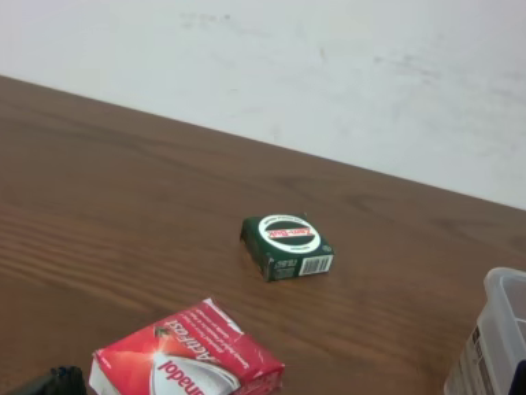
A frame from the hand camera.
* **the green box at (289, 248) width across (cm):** 6.8
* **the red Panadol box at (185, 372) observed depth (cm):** 24.1
